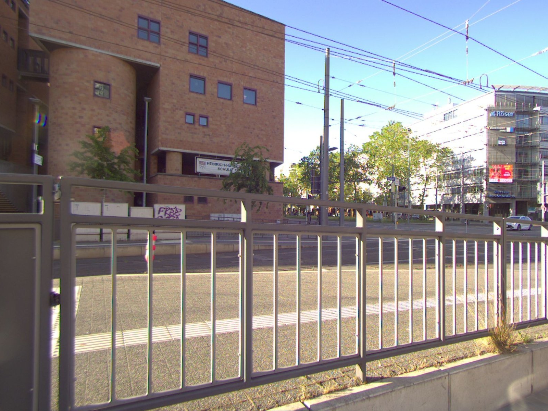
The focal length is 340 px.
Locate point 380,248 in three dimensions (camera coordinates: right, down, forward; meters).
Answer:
(4.09, 1.57, 12.72)

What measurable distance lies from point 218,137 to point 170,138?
4223 millimetres

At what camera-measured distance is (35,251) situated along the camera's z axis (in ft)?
31.0

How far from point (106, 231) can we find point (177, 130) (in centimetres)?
1827

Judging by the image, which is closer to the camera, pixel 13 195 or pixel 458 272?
pixel 458 272

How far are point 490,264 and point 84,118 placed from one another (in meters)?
27.5

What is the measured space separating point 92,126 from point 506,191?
225 ft

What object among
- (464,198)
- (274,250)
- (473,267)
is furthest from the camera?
(464,198)

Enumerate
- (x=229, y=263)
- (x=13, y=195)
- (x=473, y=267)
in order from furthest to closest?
(x=13, y=195)
(x=229, y=263)
(x=473, y=267)

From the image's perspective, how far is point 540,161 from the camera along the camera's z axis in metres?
60.1

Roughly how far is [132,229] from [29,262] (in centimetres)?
428

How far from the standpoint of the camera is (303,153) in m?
72.0

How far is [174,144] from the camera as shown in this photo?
29329 mm

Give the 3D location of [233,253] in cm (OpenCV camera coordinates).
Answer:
(-130, 149, 1097)

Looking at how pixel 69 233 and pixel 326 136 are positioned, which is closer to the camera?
pixel 69 233

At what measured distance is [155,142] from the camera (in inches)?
1145

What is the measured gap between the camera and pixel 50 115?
86.9 feet

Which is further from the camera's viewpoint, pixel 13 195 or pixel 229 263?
pixel 13 195

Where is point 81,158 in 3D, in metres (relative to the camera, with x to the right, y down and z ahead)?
(-11.54, -2.75, 21.16)

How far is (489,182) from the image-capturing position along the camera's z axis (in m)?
63.7

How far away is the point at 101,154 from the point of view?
21.7 m

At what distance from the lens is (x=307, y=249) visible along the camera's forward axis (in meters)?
12.3

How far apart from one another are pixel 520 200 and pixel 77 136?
7589cm
